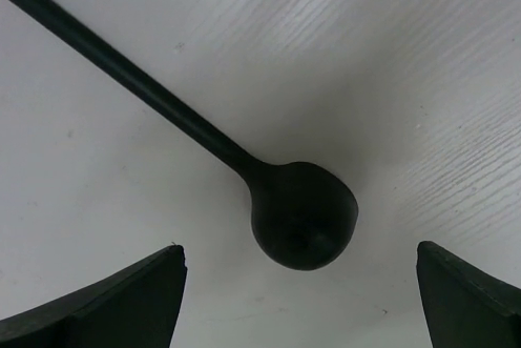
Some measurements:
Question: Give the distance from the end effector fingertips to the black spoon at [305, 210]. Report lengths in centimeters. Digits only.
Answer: 2.8

